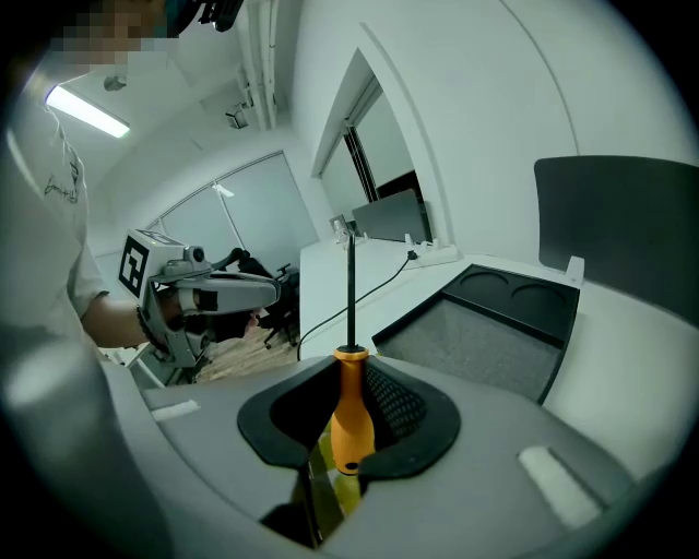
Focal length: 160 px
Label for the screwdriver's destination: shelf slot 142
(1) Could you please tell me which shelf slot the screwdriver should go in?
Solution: Slot 142
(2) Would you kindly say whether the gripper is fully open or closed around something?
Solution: Closed around a tool.
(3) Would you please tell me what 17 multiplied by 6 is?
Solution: 17 multiplied by 6 is 102.
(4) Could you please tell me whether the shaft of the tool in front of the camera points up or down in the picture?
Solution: It points up.
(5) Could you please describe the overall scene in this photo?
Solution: A gripper in the foreground holds a tool with an orange handle, over a white desk with a dark tray on it. To the left, a person in a white top has another device with a black-and-white marker on their hand. The room has white walls, a bright ceiling light and a monitor further back on the desk.
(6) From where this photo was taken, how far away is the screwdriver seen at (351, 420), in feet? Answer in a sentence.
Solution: The screwdriver seen at (351, 420) lies at roughly 0.3 ft from the camera.
